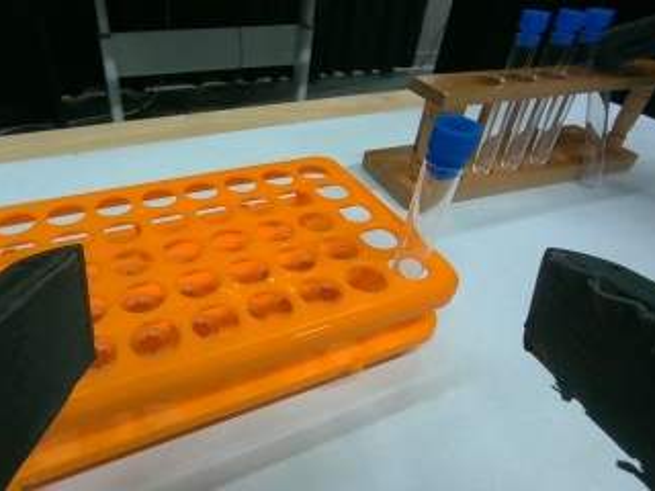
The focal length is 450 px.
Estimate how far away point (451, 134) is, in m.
0.150
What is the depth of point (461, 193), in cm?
33.0
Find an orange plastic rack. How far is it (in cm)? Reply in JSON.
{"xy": [252, 301], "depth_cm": 17.8}
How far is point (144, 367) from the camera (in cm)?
15.0
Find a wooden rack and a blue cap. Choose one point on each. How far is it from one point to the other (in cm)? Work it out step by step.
Wooden rack: at (451, 91), depth ≈ 27.4 cm
Blue cap: at (457, 129), depth ≈ 15.2 cm
Gap in the image plane ≈ 7.5 cm
Depth gap = 27.4 - 15.2 = 12.2 cm
Distance = √(gap in the image plane² + depth gap²) = √(7.5² + 12.2²) = 14.3 cm
